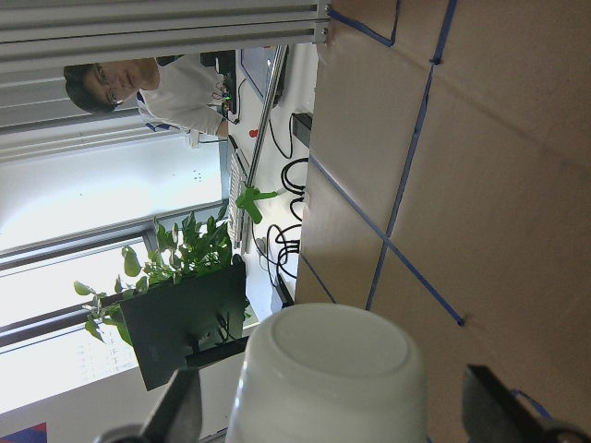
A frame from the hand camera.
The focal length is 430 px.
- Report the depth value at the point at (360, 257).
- 0.688 meters
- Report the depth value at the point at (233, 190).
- 1.454 meters
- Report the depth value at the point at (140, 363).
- 1.184 meters
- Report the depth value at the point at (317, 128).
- 0.713 meters
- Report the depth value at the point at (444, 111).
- 0.452 meters
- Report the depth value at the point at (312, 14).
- 0.570 meters
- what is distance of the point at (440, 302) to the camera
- 0.535 meters
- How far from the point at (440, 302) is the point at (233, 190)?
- 1.021 meters
